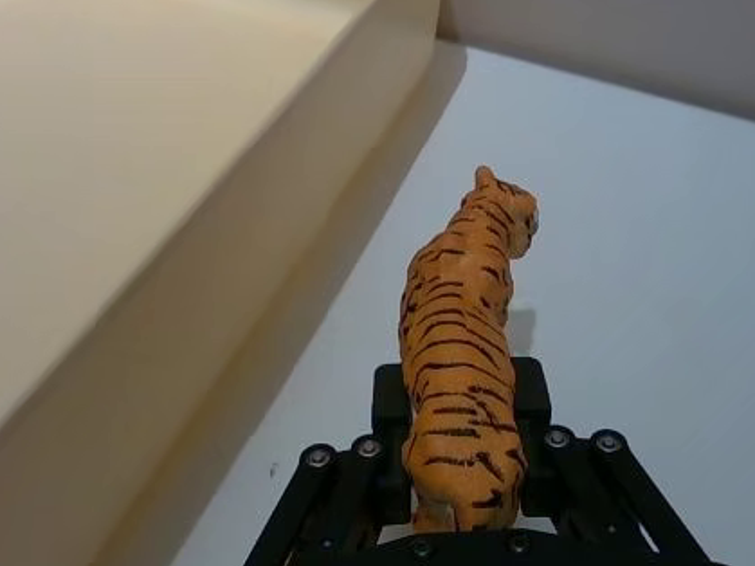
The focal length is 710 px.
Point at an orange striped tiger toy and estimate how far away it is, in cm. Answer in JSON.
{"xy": [460, 345], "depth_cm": 15.4}
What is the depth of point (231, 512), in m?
0.192
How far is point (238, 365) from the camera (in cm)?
22.0
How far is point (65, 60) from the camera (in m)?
0.314
